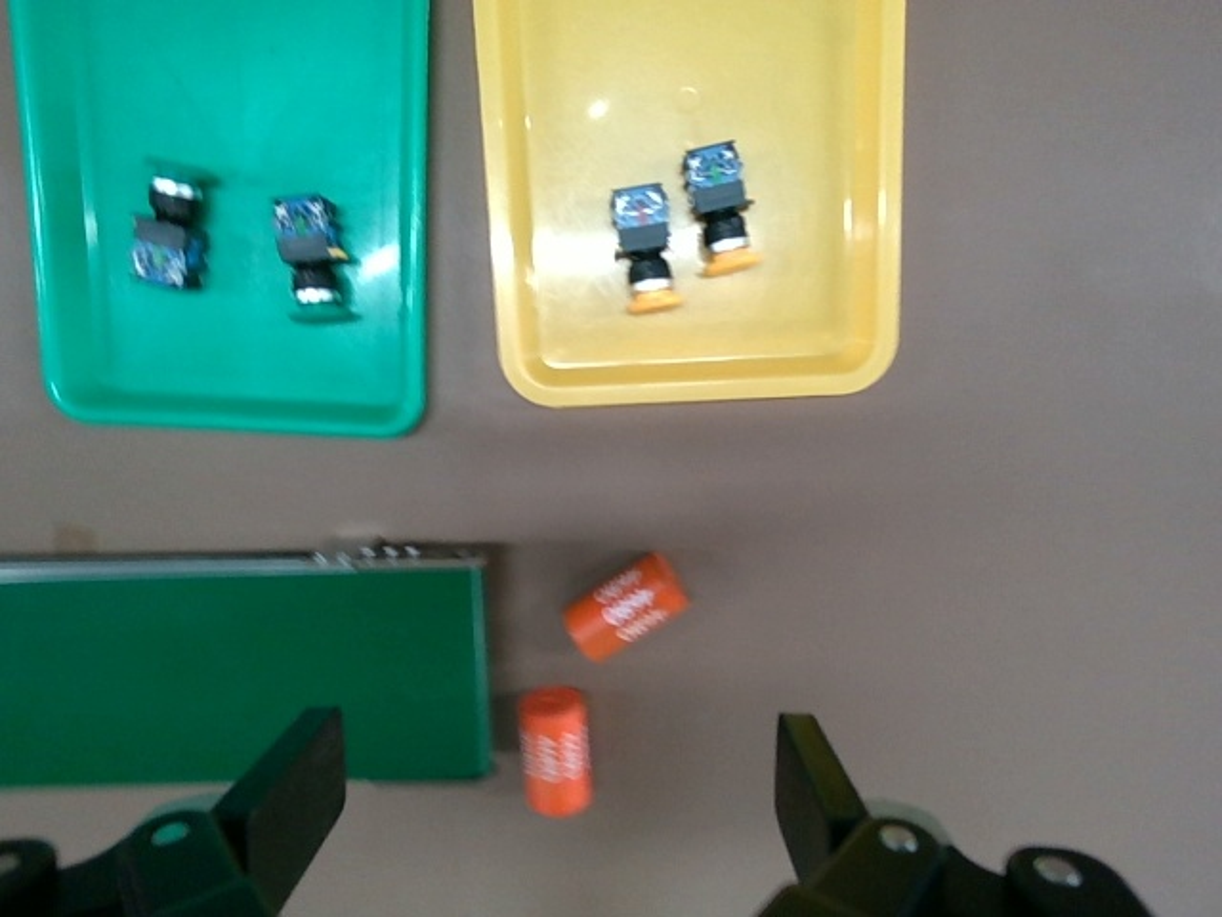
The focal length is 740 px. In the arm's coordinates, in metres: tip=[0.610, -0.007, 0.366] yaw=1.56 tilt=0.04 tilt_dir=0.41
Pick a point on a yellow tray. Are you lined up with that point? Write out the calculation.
Yellow tray: at (688, 362)
Where the gripper would land: (587, 466)
Gap right in the image ≈ 0.072 m
Gap up in the image ≈ 0.073 m
Image right, in the arm's axes = (cos(yaw), sin(yaw)) = (cos(1.56), sin(1.56)) = (0.011, 1.000)
Image up, in the arm's axes = (-sin(yaw), cos(yaw)) = (-1.000, 0.011)
Move = gap right × image right + gap up × image up = 0.072 × (0.011, 1.000) + 0.073 × (-1.000, 0.011) = (-0.072, 0.073) m
Goal = tip + move = (0.610, -0.007) + (-0.072, 0.073) = (0.538, 0.066) m
Length of the move = √((-0.072)² + 0.073²) = 0.103 m
Lined up (within 0.02 m)? 0.103 ≥ 0.02, so no
